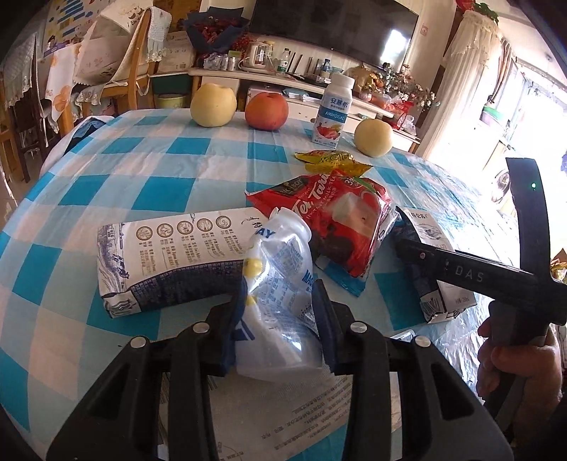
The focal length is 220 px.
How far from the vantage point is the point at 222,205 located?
0.642 ft

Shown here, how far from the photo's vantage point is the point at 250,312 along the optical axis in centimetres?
8.9

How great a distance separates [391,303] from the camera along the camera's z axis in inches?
6.24

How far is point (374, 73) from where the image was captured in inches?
49.56

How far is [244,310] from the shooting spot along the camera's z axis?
9.0cm

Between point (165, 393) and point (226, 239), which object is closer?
point (165, 393)

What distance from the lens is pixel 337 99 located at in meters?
0.303

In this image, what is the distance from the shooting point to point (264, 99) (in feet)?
1.042

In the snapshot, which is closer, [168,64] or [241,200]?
[241,200]

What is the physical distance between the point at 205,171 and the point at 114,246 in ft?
0.482

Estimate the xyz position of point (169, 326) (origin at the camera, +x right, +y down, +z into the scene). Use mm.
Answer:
(-67, 58, 111)

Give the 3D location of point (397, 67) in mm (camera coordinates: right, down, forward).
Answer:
(952, -1329, 1191)

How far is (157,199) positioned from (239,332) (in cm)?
15.9

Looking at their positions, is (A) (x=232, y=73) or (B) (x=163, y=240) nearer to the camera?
(B) (x=163, y=240)

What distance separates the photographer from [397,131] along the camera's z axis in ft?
4.471

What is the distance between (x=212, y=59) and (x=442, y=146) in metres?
1.808

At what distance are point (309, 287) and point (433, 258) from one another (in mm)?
105
